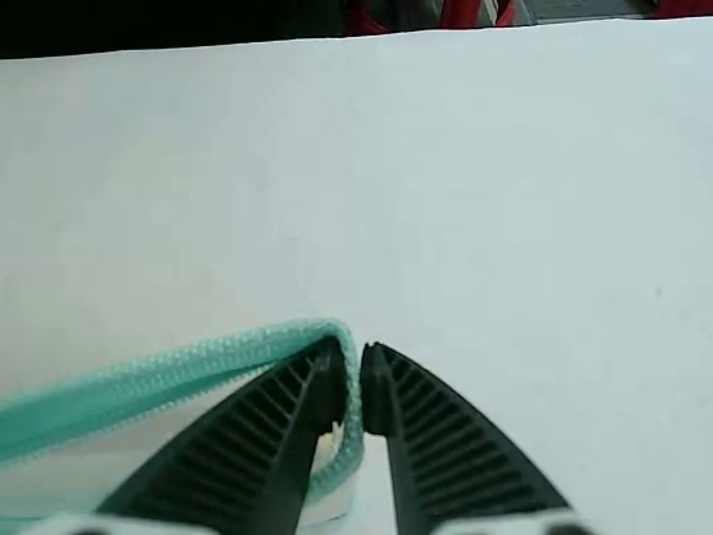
Check whether the distance from the camera to the surface at [142, 74] exceeds 80 cm. True or false? -> false
I need to know if the surface at [600, 340] is closer than 48 cm to the camera. True or false? -> true
I'd like the distance from the camera to the surface at [328, 243]. I need it in centimeters. Answer in a sentence. -> The estimated depth of the surface at [328, 243] from the camera is 32.2 cm.
Camera distance of the surface at [227, 285] in centimeters? Answer in a sentence. -> The image puts the surface at [227, 285] at a depth of 31.2 cm.
How far from the camera would you say the surface at [708, 261] is in centimeters? Answer in a sentence. -> The image puts the surface at [708, 261] at a depth of 32.9 cm.
depth from camera for the surface at [280, 50]
I need it in centimeters. Answer in a sentence. -> The surface at [280, 50] has a depth from the camera of 36.1 cm.
